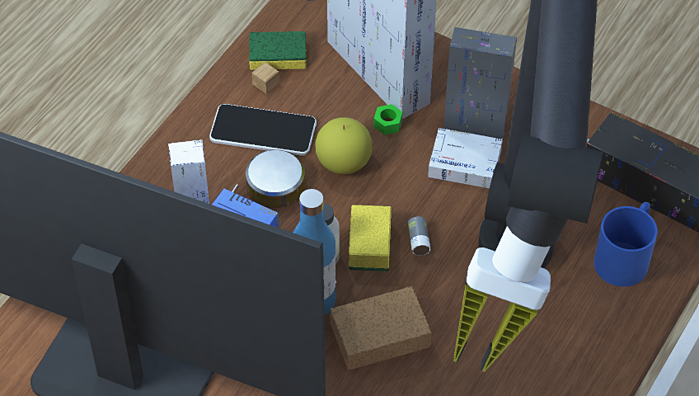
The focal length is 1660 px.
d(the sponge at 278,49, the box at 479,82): 0.3 m.
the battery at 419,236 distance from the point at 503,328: 0.4 m.
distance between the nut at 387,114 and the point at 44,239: 0.6 m.
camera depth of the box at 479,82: 2.4 m.
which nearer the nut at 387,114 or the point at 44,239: The point at 44,239.
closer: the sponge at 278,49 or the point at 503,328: The point at 503,328.
